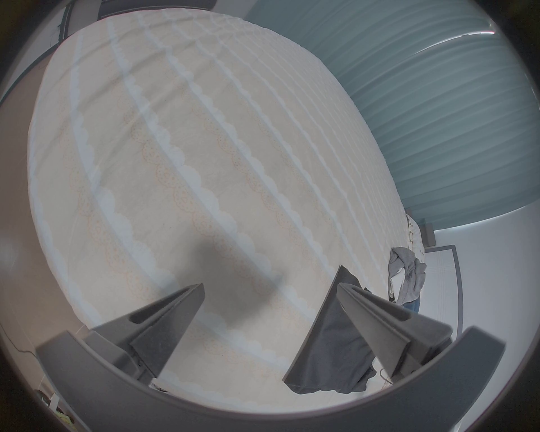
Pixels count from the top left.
In three-dimensional space, how far apart are the point at (343, 257) and the point at (265, 92)? (Unit: cm) Don't use digits.
Thirty-four centimetres.
In three-dimensional space, how far apart are the point at (387, 129) and the point at (247, 340)? (Unit: cm) Don't use digits.
One hundred sixty-five centimetres.
In three-dimensional space, how far apart are the point at (195, 114) and the point at (226, 332)? (Unit: cm) Don't use digits.
Twenty-four centimetres.
does the point at (247, 340) exceed 8 centimetres in distance from the camera
Yes.
